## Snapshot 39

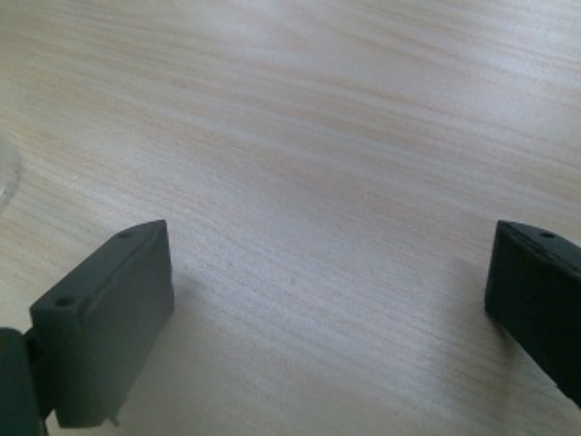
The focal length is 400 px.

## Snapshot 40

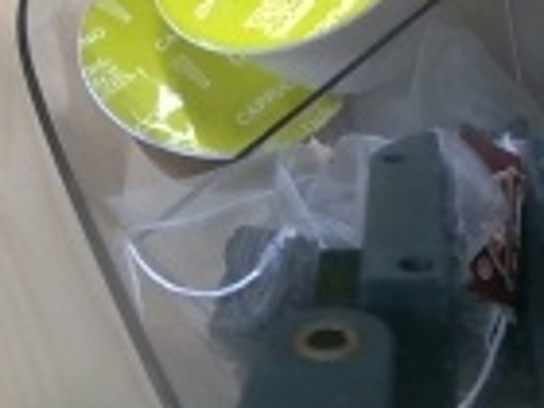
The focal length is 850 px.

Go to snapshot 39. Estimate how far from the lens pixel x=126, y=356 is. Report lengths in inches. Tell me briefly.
Estimated at 2.9 inches.
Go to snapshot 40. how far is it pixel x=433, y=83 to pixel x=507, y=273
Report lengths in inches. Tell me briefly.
Best guess: 2.2 inches.
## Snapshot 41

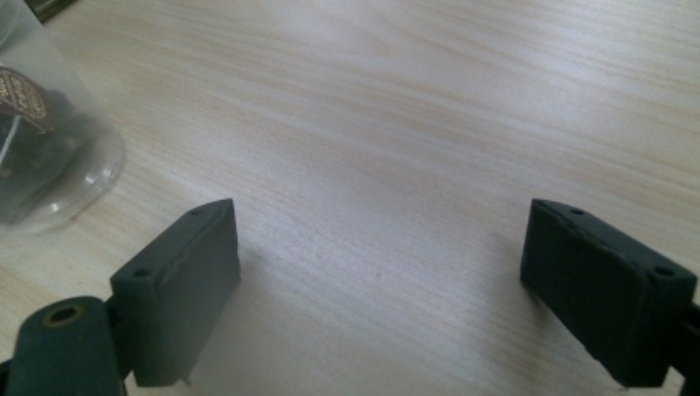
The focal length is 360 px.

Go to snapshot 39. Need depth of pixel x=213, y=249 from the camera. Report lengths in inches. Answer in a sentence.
It's 4.6 inches away.
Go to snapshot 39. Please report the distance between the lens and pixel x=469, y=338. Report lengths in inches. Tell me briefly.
Around 4.1 inches.
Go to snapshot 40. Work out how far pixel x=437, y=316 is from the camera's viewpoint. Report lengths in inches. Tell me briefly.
Close to 2.9 inches.
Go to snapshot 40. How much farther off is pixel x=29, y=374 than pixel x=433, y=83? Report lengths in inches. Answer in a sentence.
Pixel x=29, y=374 is farther by 4.4 inches.
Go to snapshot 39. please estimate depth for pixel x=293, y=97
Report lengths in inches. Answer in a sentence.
I'd say 5.7 inches.
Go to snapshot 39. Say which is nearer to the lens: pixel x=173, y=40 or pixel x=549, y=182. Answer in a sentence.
That's pixel x=549, y=182.
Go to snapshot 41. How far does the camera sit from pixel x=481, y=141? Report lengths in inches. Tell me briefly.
About 5.2 inches from the camera.
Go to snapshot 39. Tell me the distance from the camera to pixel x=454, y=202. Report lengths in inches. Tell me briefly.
4.9 inches or so.
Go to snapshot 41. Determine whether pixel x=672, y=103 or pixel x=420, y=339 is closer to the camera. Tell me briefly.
Pixel x=420, y=339, I think.
